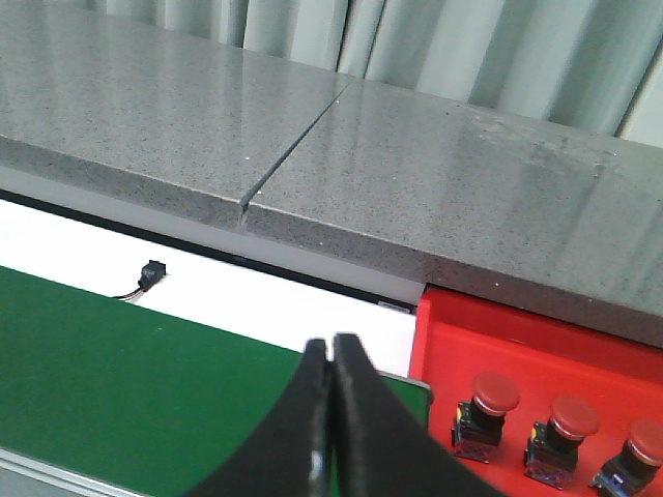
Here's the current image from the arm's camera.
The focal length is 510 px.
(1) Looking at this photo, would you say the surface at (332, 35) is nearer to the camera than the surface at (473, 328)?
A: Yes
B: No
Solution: B
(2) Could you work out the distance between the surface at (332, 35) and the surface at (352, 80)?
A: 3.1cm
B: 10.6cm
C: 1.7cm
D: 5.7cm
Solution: B
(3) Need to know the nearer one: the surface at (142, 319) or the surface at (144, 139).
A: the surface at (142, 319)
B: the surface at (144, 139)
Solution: A
